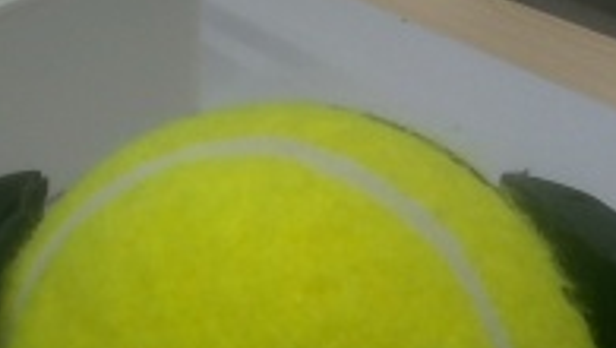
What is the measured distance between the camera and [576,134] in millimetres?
330

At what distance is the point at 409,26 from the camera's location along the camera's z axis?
0.395 metres

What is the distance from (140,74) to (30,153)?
55 mm

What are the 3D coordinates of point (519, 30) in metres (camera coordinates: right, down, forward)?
(0.127, -0.088, 0.441)

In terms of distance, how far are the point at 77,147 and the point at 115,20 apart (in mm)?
54

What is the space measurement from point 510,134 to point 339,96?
79 millimetres

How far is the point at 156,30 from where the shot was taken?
265 mm

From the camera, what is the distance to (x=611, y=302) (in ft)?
0.269

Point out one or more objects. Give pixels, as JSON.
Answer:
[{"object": "tennis ball", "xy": [298, 343]}]

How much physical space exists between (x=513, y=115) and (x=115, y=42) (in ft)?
0.623

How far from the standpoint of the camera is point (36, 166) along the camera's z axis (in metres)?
0.253

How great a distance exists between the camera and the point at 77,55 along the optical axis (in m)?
0.240

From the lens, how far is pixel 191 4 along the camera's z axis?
27.2 cm

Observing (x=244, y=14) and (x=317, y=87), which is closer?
(x=317, y=87)

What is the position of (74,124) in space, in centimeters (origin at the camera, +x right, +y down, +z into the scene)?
(-9.1, -1.9, 25.8)

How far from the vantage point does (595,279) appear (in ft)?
0.275
